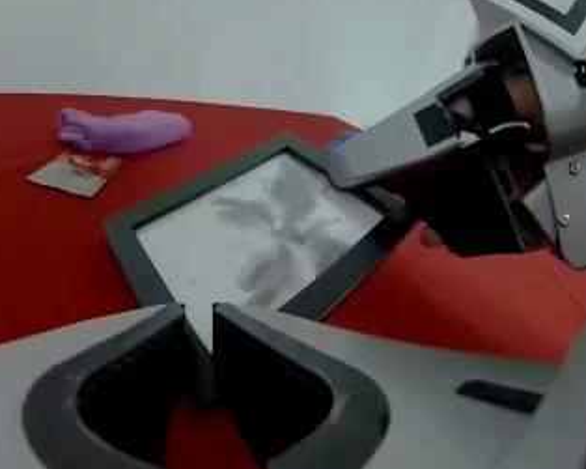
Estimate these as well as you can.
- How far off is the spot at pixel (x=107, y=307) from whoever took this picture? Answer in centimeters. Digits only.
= 12.0
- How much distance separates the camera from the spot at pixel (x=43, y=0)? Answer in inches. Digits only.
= 8.1
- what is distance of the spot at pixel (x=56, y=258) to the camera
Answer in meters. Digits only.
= 0.123
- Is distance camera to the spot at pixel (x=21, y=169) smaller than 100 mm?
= No
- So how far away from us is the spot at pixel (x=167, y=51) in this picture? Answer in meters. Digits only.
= 0.401
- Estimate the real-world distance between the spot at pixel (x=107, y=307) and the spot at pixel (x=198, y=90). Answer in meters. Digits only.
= 0.513
